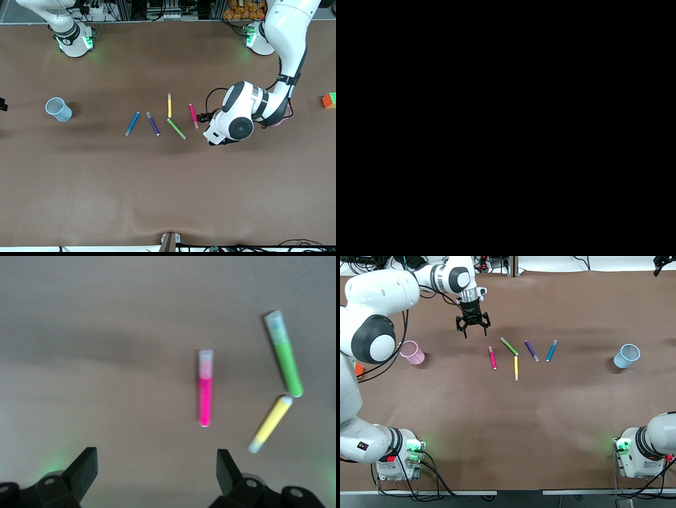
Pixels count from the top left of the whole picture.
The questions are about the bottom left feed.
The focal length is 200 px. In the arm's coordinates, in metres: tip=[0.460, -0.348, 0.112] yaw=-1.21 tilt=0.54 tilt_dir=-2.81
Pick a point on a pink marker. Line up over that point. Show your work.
Pink marker: pixel (205, 393)
Spot straight below the gripper: (162, 374)
Error right in the picture ≈ 0.057 m
Error up in the picture ≈ -0.025 m
Picture right, in the arm's axes = (cos(yaw), sin(yaw)) = (cos(-1.21), sin(-1.21)) = (0.353, -0.936)
Picture up, in the arm's axes = (-sin(yaw), cos(yaw)) = (0.936, 0.353)
Move = error right × picture right + error up × picture up = 0.057 × (0.353, -0.936) + (-0.025) × (0.936, 0.353) = (-0.003, -0.062) m
Target = tip + move = (0.460, -0.348) + (-0.003, -0.062) = (0.457, -0.410) m
Length of the move = √((-0.003)² + (-0.062)²) = 0.062 m
Already lined up (within 0.02 m)? 0.062 ≥ 0.02, so no
